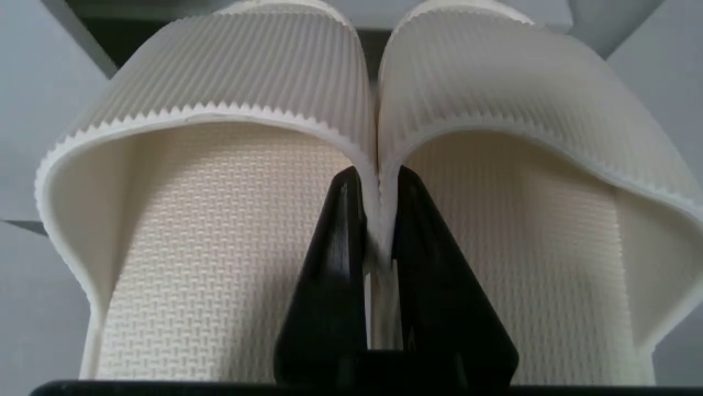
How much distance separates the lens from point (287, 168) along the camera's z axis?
12.7 cm

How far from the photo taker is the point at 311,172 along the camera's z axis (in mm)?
127

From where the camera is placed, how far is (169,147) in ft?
0.410

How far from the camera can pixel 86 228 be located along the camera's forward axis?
0.114m

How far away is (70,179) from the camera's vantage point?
103 mm

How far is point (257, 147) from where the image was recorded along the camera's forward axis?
12.7 cm

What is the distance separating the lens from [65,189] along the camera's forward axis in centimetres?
10.3

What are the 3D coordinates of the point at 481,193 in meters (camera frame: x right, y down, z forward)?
(0.047, -0.001, 0.129)

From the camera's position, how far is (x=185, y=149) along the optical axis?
0.125m

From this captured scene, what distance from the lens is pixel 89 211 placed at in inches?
4.56
